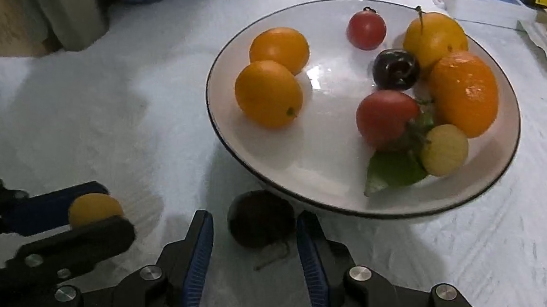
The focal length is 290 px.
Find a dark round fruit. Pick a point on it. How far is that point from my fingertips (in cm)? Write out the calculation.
Where the fingertips would meet: pixel (256, 221), depth ≈ 12.9 cm
Dark round fruit: pixel (261, 218), depth ≈ 11.4 cm
Ahead = object depth - fingertip depth = 11.4 - 12.9 = -1.5 cm
Right of the fingertips ≈ 0.2 cm
Down from the fingertips ≈ -0.6 cm
Total distance = sqrt(ahead^2 + right^2 + down^2) = sqrt((-1.5)^2 + 0.2^2 + (-0.6)^2) = 1.6 cm
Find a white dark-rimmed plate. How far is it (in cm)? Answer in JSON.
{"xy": [492, 163], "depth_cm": 9.8}
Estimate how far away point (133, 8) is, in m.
0.340
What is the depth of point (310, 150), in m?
0.147
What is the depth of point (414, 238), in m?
0.112
